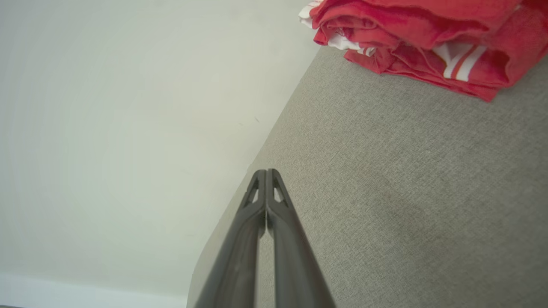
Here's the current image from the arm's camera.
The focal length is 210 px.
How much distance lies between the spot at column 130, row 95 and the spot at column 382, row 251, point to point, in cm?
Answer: 50.5
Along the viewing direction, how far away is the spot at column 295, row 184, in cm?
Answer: 29.7
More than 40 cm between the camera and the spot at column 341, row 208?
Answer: No
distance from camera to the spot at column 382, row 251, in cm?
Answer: 16.1
